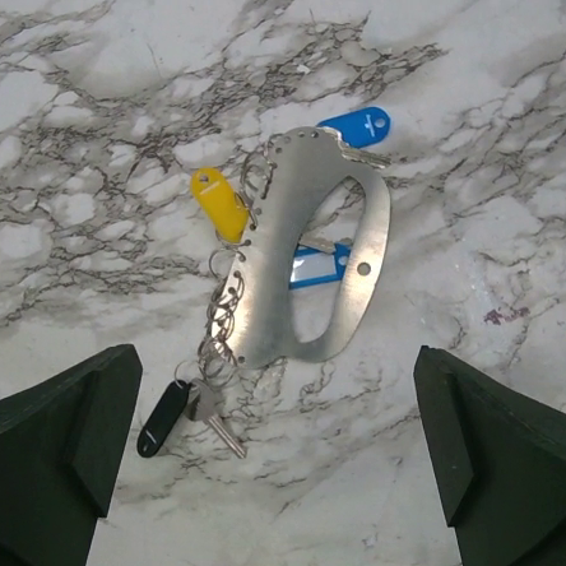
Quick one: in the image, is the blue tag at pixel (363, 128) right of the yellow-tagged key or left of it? right
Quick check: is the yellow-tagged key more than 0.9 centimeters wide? yes
